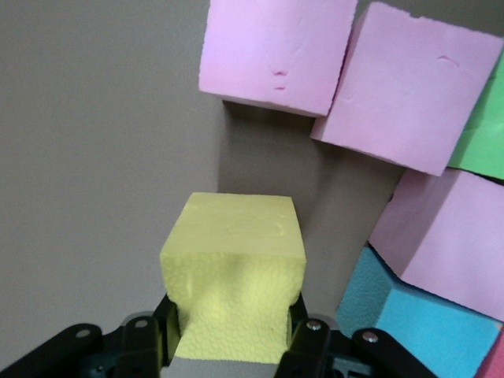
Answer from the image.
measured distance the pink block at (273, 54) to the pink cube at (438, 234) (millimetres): 117
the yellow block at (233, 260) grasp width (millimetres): 59
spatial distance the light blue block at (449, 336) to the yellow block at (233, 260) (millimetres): 126
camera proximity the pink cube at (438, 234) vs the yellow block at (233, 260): yellow block
